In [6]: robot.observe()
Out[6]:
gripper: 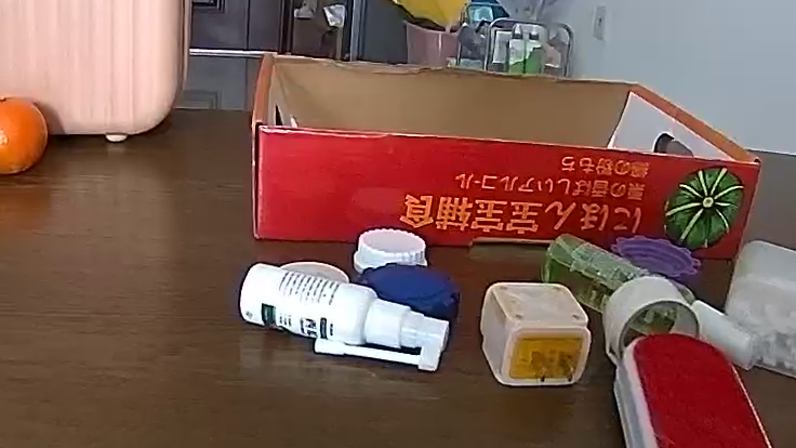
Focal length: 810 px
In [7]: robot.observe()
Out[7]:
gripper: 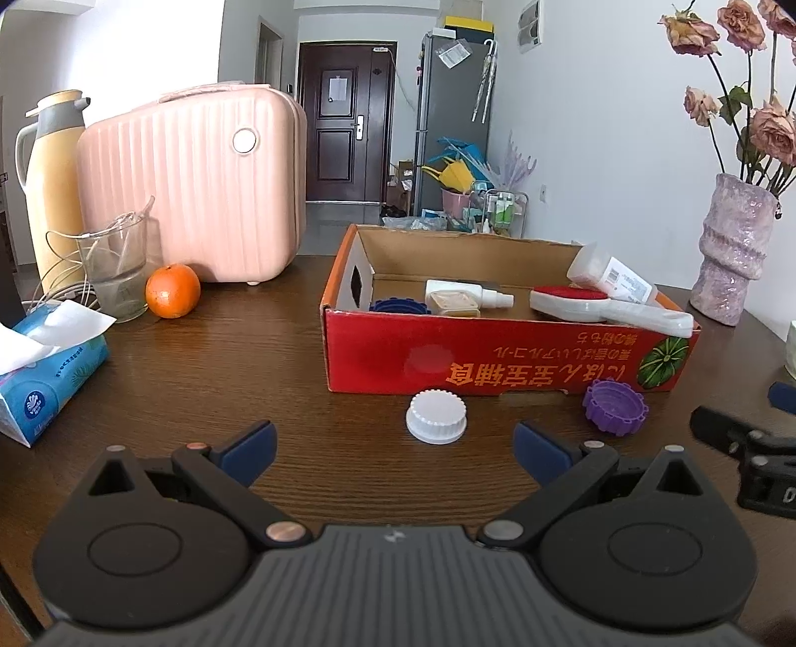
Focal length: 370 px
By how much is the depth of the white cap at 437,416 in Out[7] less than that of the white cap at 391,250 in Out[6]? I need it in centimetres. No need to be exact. 21 cm.
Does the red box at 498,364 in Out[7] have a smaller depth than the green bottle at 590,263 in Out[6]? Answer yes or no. Yes.
